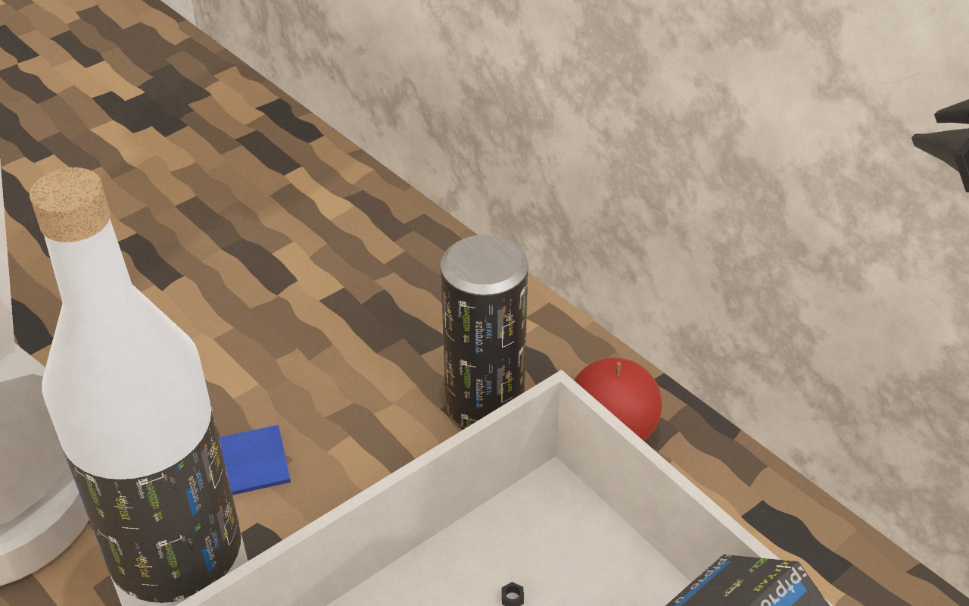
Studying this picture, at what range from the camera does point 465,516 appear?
0.765 m

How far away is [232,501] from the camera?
68.7cm

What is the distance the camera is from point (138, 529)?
63.1cm

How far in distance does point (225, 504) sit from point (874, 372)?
55.9 centimetres

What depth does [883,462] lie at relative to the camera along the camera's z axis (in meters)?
1.033

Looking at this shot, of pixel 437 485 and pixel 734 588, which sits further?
pixel 437 485

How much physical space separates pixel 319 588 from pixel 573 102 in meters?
0.571

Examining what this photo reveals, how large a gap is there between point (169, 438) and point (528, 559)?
0.248m

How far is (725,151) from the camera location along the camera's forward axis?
1.001 meters

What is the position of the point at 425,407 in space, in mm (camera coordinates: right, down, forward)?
(-40, 71, 834)

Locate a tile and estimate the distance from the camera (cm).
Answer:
[254,459], 79.7 cm

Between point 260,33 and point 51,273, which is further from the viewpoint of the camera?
point 260,33

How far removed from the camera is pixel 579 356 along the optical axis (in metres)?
0.868

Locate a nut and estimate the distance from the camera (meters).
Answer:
(514, 589), 0.724 meters

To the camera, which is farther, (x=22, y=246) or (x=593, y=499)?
(x=22, y=246)

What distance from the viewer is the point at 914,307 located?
3.033 feet

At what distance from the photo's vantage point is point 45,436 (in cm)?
70.5

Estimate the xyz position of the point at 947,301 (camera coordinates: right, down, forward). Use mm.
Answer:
(338, -1, 898)

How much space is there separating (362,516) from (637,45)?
20.01 inches
